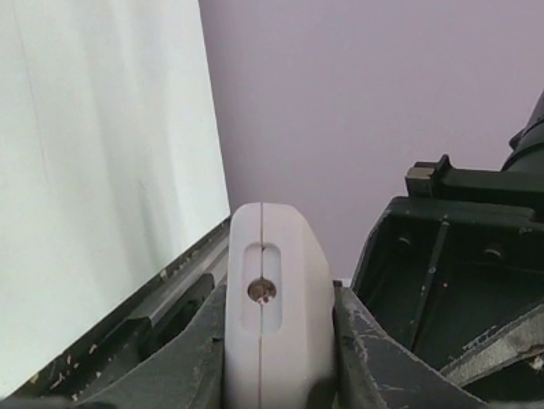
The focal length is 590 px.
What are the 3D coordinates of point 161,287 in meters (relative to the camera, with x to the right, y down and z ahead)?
(-0.099, 0.075, 0.531)

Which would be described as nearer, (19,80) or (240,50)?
(19,80)

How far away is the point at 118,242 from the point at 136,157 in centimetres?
8.6

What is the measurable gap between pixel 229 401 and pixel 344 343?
0.023 meters

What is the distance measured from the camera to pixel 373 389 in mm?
82

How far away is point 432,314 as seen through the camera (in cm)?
17.5

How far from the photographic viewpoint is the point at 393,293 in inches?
7.32

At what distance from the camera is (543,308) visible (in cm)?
15.4

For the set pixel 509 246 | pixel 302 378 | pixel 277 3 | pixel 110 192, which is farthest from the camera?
pixel 277 3

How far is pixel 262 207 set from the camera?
11.4 cm

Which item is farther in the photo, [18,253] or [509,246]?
[18,253]

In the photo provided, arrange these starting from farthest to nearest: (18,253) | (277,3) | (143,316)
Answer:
(277,3), (143,316), (18,253)

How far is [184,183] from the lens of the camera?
630mm

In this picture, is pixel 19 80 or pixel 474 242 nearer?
pixel 474 242

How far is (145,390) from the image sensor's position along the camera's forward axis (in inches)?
3.22

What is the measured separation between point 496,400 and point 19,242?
0.266 metres

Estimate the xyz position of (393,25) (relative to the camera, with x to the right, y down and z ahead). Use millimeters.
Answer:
(158, -230, 761)

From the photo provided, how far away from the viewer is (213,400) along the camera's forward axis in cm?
8.7

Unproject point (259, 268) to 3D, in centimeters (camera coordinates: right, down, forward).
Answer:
(-0.2, 1.2, 10.6)

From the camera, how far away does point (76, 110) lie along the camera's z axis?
0.418m

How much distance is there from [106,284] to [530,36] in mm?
606

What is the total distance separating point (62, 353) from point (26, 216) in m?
0.089

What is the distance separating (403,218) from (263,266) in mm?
97
